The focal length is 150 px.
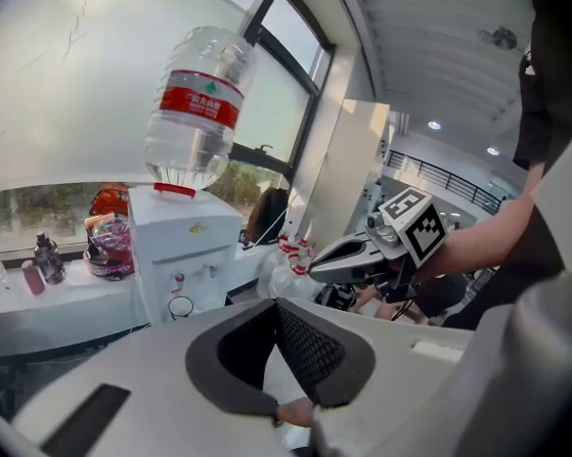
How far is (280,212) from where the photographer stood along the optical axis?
1.269m

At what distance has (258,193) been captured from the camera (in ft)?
4.722

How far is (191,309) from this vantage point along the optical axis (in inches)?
19.47

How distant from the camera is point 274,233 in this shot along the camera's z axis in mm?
1310

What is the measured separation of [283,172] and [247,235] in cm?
71.9

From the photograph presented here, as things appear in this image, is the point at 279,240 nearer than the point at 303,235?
Yes

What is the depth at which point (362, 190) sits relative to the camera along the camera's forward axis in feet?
3.990

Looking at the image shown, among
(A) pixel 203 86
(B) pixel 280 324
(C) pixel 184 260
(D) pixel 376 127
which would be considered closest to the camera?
(B) pixel 280 324

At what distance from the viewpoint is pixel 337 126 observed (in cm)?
123.1

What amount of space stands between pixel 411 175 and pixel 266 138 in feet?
23.866

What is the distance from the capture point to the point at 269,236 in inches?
50.65

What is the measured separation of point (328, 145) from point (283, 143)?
16.46 inches

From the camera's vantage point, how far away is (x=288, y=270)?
99.2 cm

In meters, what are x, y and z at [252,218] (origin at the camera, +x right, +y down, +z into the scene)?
(-0.284, -0.086, 1.280)

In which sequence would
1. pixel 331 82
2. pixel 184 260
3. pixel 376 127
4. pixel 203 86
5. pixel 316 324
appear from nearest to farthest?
pixel 316 324 → pixel 203 86 → pixel 184 260 → pixel 376 127 → pixel 331 82

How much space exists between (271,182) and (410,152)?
725.7 cm

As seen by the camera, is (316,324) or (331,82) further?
(331,82)

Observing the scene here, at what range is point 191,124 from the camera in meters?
0.268

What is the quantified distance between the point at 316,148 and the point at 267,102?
623 millimetres

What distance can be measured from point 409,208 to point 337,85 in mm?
1728

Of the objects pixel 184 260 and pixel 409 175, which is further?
pixel 409 175

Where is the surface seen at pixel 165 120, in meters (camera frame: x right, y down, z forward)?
(-0.268, -0.242, 0.242)

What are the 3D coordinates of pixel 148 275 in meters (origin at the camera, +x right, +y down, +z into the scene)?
(-0.333, 0.121, 0.294)
